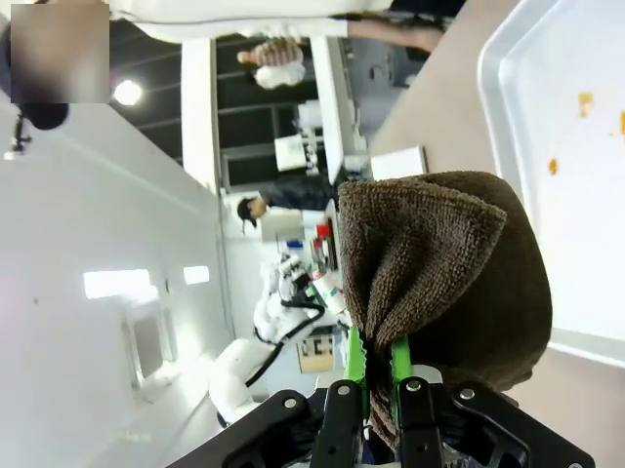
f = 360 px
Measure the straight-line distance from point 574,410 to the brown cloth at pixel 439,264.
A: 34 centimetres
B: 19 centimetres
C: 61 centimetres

A

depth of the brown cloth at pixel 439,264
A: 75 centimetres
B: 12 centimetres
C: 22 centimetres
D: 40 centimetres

B

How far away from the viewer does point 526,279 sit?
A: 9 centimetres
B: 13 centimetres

B

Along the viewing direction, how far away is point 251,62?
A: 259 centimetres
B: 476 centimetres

B

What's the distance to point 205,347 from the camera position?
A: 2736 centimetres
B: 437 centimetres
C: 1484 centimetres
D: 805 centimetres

B

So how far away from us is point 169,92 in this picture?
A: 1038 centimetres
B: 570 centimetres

B

